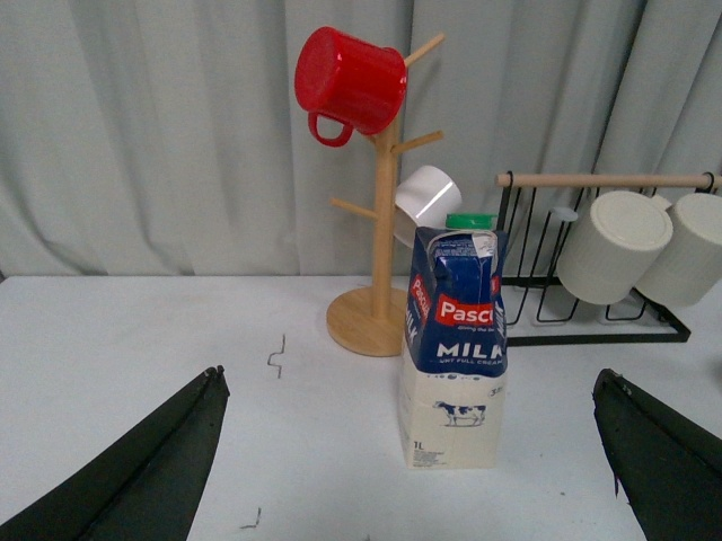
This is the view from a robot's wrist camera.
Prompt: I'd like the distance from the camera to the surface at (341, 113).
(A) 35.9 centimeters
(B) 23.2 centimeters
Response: (A) 35.9 centimeters

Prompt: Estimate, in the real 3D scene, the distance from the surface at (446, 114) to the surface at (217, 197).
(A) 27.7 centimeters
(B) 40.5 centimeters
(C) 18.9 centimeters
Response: (A) 27.7 centimeters

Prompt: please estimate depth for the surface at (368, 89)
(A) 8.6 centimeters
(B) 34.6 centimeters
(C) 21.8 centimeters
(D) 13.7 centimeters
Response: (B) 34.6 centimeters

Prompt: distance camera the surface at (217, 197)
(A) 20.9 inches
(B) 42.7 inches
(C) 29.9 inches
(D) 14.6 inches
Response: (A) 20.9 inches

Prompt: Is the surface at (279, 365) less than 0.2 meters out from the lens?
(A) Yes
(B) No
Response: (B) No

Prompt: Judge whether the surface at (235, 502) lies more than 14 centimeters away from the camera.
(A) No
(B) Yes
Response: (B) Yes

